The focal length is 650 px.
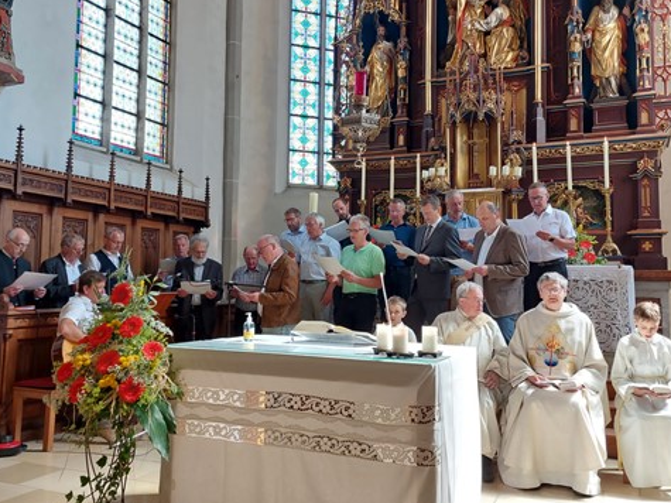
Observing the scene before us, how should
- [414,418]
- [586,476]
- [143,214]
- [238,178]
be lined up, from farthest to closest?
[238,178], [143,214], [586,476], [414,418]

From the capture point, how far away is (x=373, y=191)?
9.60 m

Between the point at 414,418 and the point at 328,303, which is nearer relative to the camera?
the point at 414,418

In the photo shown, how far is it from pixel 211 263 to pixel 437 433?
505 cm

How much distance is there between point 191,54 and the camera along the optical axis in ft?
36.3

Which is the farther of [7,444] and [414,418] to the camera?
[7,444]

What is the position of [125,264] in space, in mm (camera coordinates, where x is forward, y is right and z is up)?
(3353, -1091, -69)

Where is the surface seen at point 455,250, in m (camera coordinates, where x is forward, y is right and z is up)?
(5.62, 1.03, 0.01)

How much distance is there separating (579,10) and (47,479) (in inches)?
326

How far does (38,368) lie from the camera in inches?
224

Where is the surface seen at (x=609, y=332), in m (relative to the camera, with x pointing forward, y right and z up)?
(5.83, 2.43, -0.72)

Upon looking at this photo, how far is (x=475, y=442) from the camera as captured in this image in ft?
11.3

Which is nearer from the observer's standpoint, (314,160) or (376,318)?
(376,318)

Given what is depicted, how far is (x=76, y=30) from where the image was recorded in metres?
8.75

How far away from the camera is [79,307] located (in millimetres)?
4875

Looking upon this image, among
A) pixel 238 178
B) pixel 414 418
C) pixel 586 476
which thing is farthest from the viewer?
pixel 238 178

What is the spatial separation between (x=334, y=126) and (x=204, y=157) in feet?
7.81

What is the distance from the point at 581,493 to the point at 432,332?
199 cm

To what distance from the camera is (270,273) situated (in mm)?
5366

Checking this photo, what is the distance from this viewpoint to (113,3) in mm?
9496

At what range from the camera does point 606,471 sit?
489 centimetres

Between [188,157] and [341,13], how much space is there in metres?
4.49

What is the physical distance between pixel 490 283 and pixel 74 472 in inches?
135
